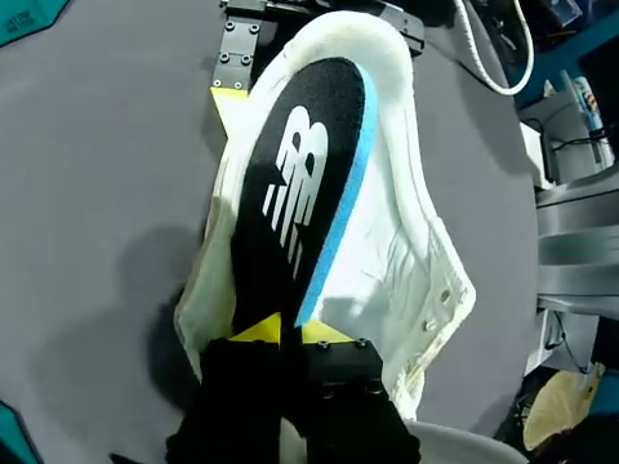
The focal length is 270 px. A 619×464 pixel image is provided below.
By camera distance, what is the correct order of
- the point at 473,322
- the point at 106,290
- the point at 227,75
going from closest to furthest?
the point at 227,75
the point at 106,290
the point at 473,322

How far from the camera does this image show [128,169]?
0.155m

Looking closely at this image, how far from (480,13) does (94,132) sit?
2.974m

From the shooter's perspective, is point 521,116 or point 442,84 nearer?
point 442,84

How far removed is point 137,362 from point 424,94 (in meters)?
0.339

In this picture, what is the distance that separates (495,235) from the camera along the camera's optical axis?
245 mm

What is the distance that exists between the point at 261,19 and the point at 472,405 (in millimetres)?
403

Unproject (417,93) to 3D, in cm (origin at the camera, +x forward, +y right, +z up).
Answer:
(22.8, 10.7, 13.4)

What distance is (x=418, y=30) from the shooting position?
130mm

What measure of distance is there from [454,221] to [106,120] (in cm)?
30.5

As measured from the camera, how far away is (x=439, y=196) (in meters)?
0.223

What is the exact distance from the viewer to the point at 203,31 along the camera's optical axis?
0.569ft

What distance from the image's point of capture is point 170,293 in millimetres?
159

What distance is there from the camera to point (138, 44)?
0.515 feet

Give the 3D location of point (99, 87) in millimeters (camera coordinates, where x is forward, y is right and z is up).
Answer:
(147, -169, 114)

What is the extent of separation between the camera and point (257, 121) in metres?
0.131

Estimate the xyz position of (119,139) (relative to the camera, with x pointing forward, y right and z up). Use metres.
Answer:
(0.153, -0.137, 0.064)

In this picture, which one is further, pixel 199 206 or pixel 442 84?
pixel 442 84

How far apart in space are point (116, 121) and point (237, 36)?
0.112 metres

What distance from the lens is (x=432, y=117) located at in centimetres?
23.0

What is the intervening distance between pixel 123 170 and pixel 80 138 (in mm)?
53

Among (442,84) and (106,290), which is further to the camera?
(442,84)

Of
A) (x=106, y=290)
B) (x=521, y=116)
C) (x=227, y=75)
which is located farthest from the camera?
(x=521, y=116)
